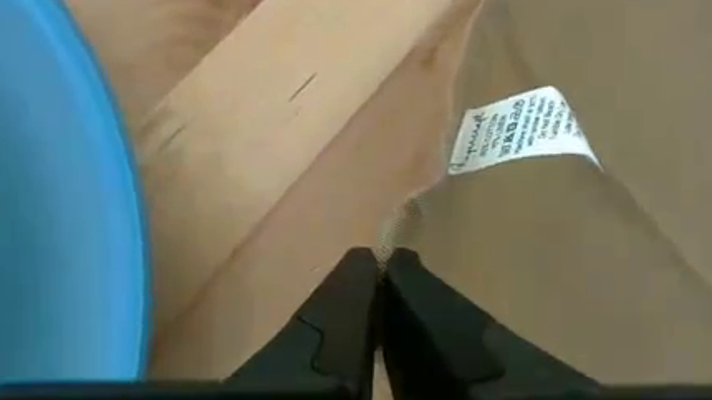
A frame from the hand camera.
What distance is point column 635, row 133 from the camera at? No need to be exact. Answer in a sentence. -> The z-distance from the camera to point column 635, row 133 is 209 mm.
Can you tell how far point column 149, row 318 is from the camera? No need to be exact. Answer in a sentence. -> Looking through the camera, point column 149, row 318 is about 137 mm away.
Distance between point column 471, row 131 and point column 149, row 318 please
No need to be exact. Answer in a sentence. -> From point column 471, row 131 to point column 149, row 318 it is 119 mm.
Please estimate how far point column 399, row 10 lies from point column 512, row 70. No need to be exact. Answer in a sentence. -> Measured point to point, point column 399, row 10 and point column 512, row 70 are 47 mm apart.
How far does the camera sit from point column 585, row 313? No need to be exact. Answer in a sentence. -> Seen from the camera, point column 585, row 313 lies at a depth of 196 mm.
Tell me how far into the scene point column 83, row 195 sits, measured from the camera. No need to be exact. Answer in a sentence. -> The camera sees point column 83, row 195 at a depth of 137 mm.
How far is point column 471, row 131 from me, looking through this camera? No need to be exact. Answer in a sentence. -> The image puts point column 471, row 131 at a depth of 187 mm.
Estimate, in the real 3D scene, the distance from point column 635, row 133 to point column 83, row 195. No need to be exact. Answer in a sentence. -> Point column 83, row 195 lies at a distance from point column 635, row 133 of about 193 mm.
